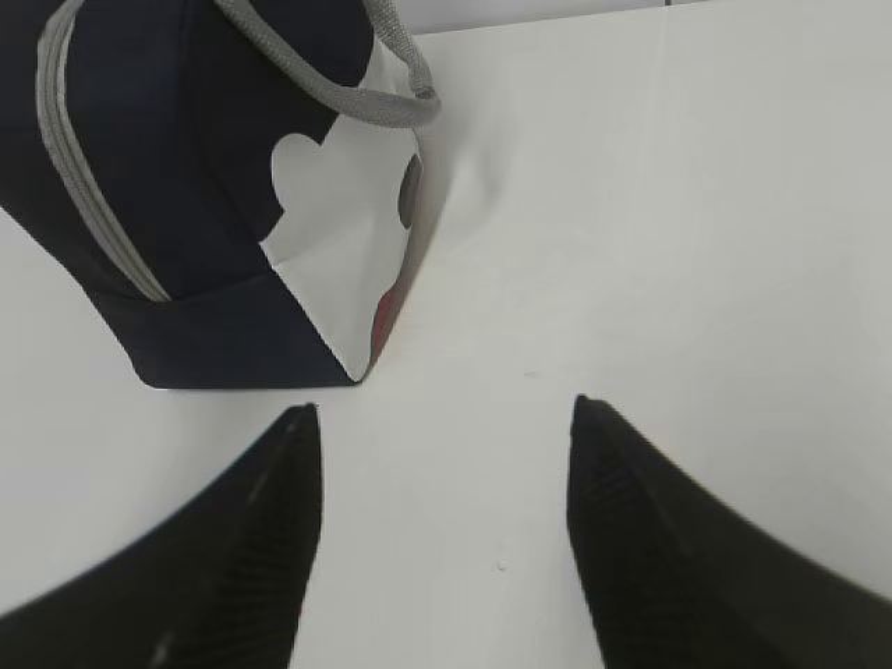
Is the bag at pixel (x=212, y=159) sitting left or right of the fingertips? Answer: Left
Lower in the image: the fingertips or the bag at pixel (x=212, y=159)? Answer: The fingertips
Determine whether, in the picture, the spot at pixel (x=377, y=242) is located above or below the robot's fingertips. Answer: Above
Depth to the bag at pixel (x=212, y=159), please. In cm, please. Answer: 28.0 centimetres
